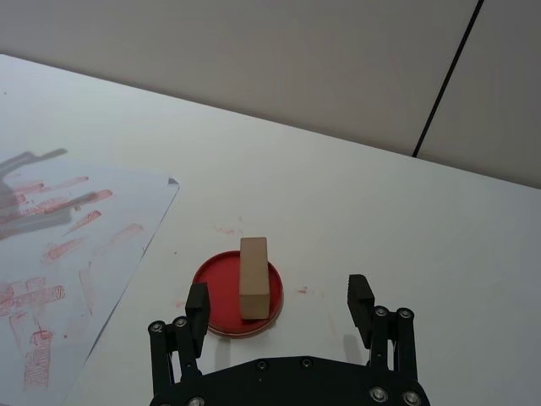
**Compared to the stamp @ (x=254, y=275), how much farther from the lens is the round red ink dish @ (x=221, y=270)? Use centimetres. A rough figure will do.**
4 centimetres

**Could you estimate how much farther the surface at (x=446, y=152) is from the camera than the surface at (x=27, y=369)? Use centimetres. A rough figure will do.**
19 centimetres

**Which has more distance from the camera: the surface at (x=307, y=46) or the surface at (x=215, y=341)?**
the surface at (x=307, y=46)

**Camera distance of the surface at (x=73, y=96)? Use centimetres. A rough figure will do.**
42 centimetres

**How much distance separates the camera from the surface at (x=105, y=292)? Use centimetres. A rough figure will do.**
24 centimetres

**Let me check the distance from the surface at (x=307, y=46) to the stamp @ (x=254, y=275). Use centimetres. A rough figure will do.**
28 centimetres

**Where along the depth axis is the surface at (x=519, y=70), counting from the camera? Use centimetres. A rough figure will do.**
33 centimetres

